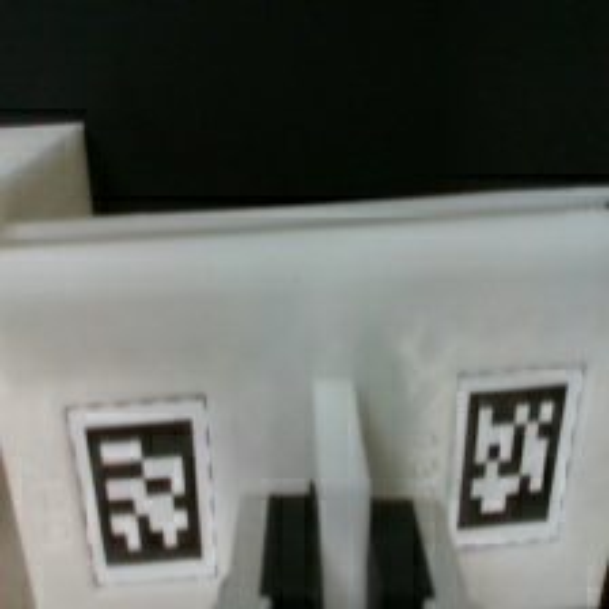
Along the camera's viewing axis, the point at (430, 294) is 104 millimeters out.
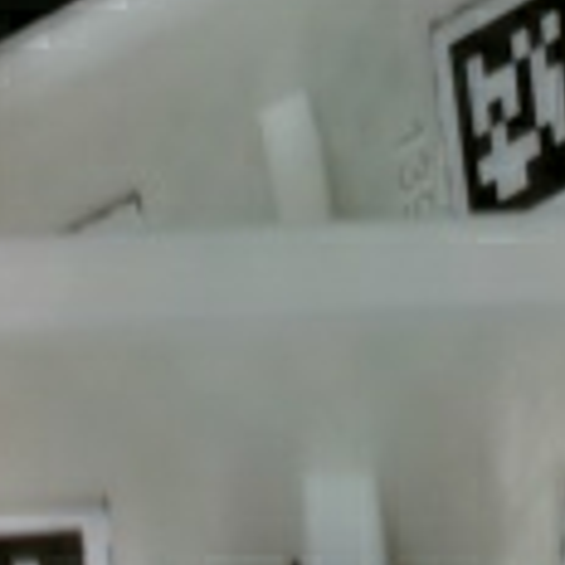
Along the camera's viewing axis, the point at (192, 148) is 120 millimeters out.
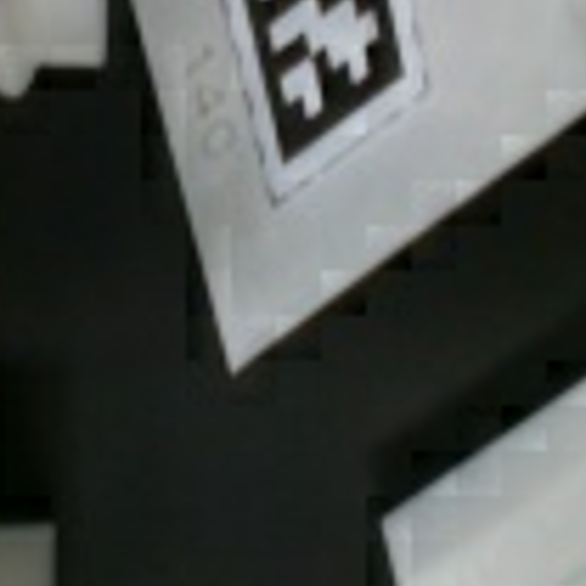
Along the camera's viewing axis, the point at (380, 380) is 160 millimeters out.
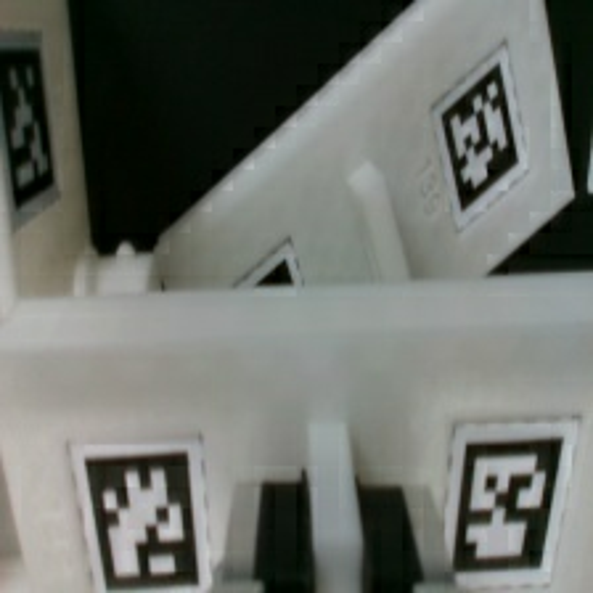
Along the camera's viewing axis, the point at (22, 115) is 97 millimeters out.
